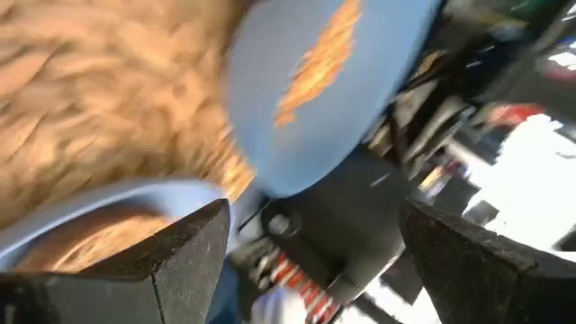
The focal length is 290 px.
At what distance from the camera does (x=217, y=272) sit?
0.306 ft

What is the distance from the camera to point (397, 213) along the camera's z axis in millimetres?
377

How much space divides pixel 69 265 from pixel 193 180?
0.08m

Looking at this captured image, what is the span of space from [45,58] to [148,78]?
4.3 cm

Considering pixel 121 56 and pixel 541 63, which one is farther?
pixel 541 63

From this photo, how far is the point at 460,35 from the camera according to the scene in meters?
0.44

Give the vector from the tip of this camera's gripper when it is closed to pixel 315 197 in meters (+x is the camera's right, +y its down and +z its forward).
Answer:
(0.021, 0.021, 0.248)

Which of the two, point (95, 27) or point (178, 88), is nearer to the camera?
point (95, 27)

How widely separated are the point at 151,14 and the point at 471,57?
1.560 feet

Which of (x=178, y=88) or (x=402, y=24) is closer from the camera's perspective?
(x=178, y=88)

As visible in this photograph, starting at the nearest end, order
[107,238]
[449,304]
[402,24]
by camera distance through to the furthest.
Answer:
[449,304], [107,238], [402,24]

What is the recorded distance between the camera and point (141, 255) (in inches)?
2.55

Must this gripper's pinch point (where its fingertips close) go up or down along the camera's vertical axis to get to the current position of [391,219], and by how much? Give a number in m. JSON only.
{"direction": "down", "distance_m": 0.048}

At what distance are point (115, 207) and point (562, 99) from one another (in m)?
0.52

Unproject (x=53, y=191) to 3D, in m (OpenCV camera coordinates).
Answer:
(-0.123, 0.014, 0.149)

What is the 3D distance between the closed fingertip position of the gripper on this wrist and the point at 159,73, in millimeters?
111

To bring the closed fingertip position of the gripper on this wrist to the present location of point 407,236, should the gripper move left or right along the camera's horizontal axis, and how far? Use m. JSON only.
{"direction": "right", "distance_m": 0.031}

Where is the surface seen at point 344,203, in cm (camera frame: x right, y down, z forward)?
(6.5, 4.7, 35.2)

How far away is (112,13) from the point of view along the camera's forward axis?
0.12 meters

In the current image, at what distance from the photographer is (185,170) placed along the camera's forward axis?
0.712ft

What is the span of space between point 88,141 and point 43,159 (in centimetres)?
2.0

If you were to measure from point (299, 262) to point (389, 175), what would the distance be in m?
0.19

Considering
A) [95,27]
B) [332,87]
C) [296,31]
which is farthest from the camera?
[332,87]

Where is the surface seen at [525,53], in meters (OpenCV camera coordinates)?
(0.308, -0.146, 0.378)

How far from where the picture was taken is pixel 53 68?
4.59 inches

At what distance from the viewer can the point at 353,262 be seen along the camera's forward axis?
336 mm

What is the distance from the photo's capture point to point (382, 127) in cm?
53.0
